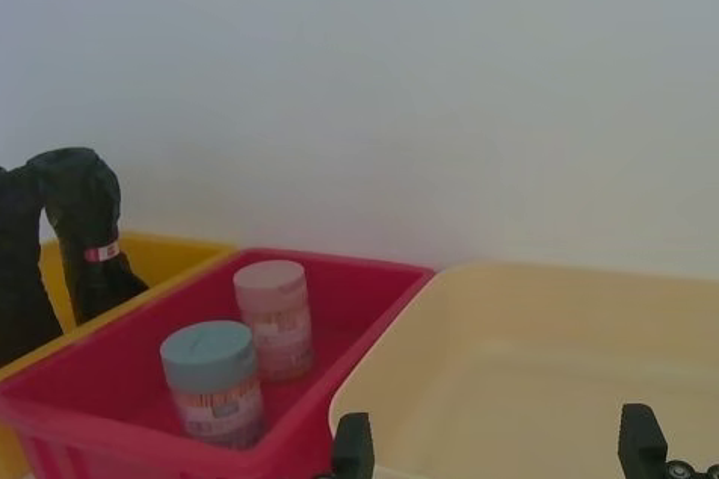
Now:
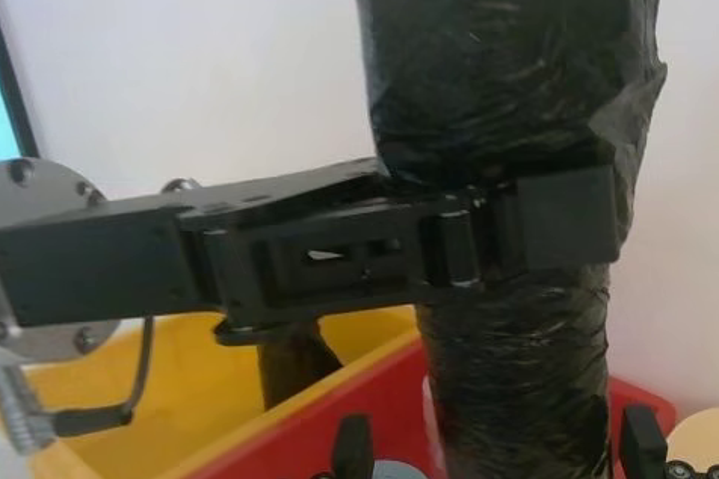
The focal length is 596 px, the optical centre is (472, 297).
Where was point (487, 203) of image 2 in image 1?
moved
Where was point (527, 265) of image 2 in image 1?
moved
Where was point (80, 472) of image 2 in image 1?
out of view
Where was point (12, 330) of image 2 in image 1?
out of view
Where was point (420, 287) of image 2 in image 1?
moved
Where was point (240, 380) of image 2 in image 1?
hidden
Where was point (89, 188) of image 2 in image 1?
out of view
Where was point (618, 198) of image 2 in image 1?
moved
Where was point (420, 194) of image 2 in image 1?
moved
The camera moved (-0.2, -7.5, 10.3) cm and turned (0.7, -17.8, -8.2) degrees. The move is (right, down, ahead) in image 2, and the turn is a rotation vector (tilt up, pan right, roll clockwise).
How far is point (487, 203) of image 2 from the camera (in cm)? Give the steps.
Same point in image 1: it moved, so can't triangulate
Depth by eye ≈ 12.2 cm
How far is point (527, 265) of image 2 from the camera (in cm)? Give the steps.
Same point in image 1: it moved, so can't triangulate
Depth by eye ≈ 12.7 cm
